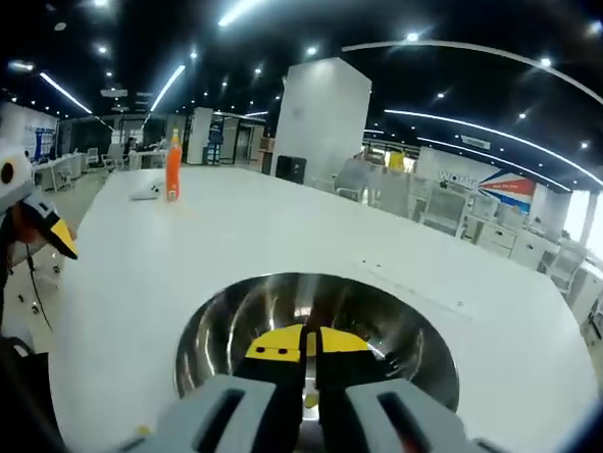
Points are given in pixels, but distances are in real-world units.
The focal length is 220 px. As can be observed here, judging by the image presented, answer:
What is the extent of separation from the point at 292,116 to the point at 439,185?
2.39m

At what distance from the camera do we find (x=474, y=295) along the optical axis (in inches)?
13.46

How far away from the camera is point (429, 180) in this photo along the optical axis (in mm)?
1906

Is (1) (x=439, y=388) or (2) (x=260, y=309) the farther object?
(2) (x=260, y=309)

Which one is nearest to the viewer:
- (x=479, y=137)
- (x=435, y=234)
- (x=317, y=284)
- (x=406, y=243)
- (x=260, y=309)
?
(x=260, y=309)

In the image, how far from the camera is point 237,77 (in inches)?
147.47

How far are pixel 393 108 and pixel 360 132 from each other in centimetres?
195.4

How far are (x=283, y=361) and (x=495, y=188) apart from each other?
8.42m

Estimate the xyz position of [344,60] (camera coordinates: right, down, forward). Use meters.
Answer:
(0.626, -2.561, 2.548)

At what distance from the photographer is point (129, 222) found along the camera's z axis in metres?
0.45

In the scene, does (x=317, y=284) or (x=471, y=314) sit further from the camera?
(x=471, y=314)

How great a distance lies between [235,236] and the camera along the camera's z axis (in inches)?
19.30

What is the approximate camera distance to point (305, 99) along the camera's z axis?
2.89 meters

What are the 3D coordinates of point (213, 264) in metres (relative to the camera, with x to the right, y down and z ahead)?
(-0.159, 0.069, 0.363)

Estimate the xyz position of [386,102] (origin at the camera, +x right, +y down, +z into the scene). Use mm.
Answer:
(1905, -2842, 4054)

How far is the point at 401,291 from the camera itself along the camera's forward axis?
0.36 metres

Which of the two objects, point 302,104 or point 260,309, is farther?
point 302,104

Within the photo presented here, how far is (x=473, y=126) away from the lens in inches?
130.08

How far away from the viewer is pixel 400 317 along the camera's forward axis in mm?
169

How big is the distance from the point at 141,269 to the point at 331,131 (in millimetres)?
3019

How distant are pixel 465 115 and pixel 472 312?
4.99 m

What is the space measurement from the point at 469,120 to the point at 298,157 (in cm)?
403.4

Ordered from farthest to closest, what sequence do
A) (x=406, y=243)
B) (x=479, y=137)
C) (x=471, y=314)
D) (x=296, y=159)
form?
(x=479, y=137) → (x=296, y=159) → (x=406, y=243) → (x=471, y=314)
